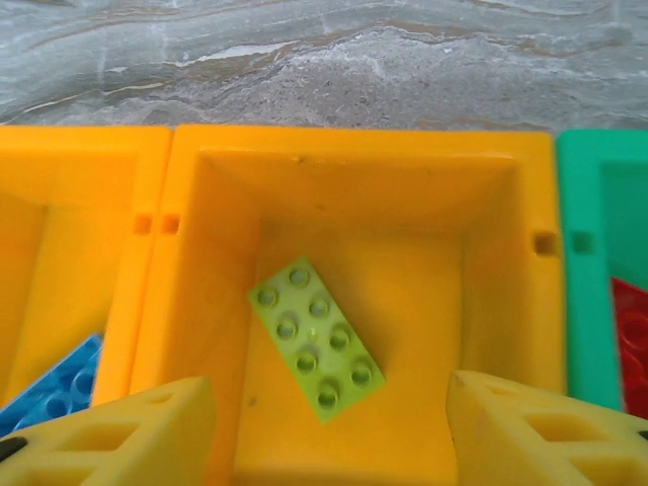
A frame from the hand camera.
Give an estimate of the distance between the blue brick located at (56,390) and the green bin located at (579,284). Answer in a sentence.
=> The estimated distance from the green bin located at (579,284) to the blue brick located at (56,390) is 20.4 cm.
Is the blue brick located at (56,390) further back in the scene than the point at (562,159)?
=> Yes
How far does the camera sit from the green bin located at (579,284)? Answer in a sentence.
=> From the viewpoint of this photo, the green bin located at (579,284) is 10.6 cm away.
From the camera's point of view, which is nearer: the point at (59,197) or the point at (488,34)? Answer in a sentence.
=> Out of the point at (59,197) and the point at (488,34), closest to the camera is the point at (59,197).
Where along the depth axis is the point at (239,54), counting from the camera? Answer in a sentence.
=> The scene depth at the point at (239,54) is 22.7 cm.
